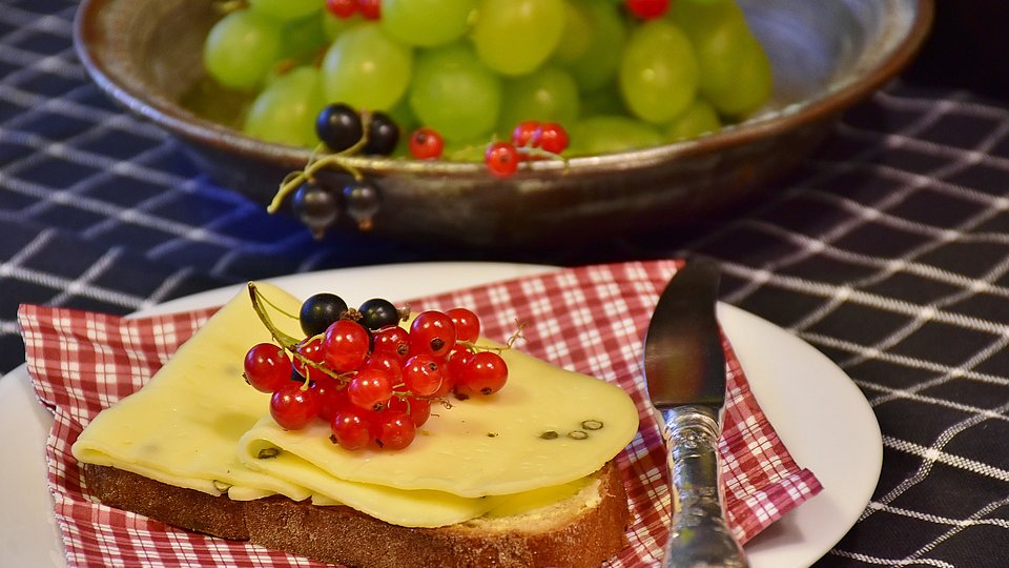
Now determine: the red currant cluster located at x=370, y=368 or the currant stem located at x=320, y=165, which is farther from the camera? currant stem
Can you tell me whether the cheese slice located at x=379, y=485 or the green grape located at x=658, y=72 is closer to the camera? cheese slice
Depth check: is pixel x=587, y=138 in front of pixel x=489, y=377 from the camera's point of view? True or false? false
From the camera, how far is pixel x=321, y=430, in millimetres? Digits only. 324
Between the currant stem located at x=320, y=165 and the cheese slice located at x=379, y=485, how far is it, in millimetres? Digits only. 97
